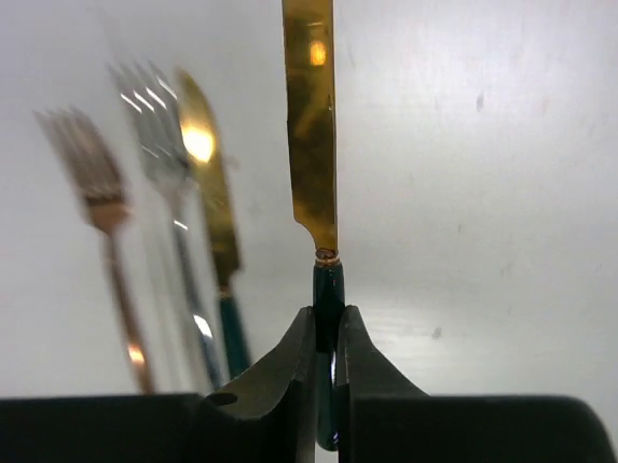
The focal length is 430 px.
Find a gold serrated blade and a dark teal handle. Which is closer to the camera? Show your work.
Gold serrated blade: pixel (307, 18), depth ≈ 10.3 cm
Dark teal handle: pixel (233, 334), depth ≈ 24.5 cm
Comparison: 10.3 < 24.5
Closer: gold serrated blade
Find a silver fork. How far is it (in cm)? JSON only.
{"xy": [147, 94], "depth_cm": 22.0}
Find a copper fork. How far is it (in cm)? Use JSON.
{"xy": [70, 129], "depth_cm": 22.4}
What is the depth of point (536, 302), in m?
0.238
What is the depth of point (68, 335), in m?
0.247
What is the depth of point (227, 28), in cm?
21.3
